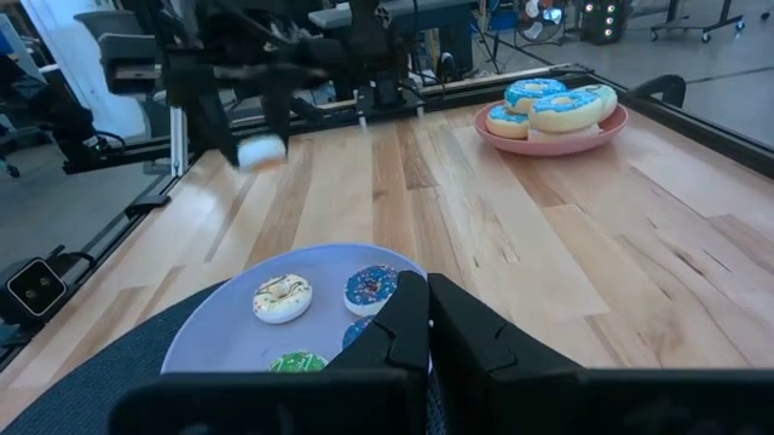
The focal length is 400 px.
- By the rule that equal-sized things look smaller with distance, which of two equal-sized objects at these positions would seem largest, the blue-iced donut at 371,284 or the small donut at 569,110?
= the blue-iced donut
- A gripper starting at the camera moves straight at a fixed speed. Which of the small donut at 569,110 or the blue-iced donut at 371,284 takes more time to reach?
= the small donut
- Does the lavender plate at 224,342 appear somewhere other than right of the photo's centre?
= yes
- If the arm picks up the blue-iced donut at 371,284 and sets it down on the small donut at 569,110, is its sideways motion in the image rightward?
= yes
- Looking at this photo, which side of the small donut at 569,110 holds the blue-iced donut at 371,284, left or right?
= left
